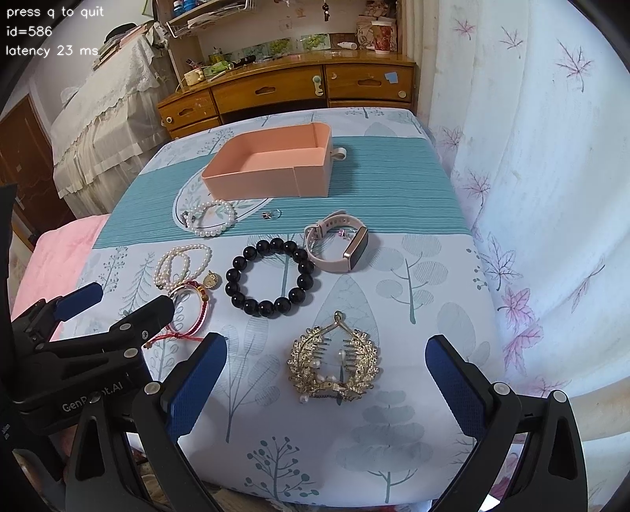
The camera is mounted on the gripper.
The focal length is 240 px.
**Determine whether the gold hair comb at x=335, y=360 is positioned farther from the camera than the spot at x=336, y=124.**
No.

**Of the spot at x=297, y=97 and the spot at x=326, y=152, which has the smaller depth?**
The spot at x=326, y=152.

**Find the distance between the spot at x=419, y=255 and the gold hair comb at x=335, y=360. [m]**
Roughly 0.135 meters.

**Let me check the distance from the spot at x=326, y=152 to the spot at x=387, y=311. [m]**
Roughly 0.201 meters.

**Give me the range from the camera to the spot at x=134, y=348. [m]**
Roughly 0.077 meters.

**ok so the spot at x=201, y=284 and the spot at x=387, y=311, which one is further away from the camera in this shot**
The spot at x=201, y=284.

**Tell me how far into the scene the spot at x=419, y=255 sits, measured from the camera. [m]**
Roughly 0.238 meters.

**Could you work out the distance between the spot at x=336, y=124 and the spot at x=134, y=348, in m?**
Roughly 0.480 meters.

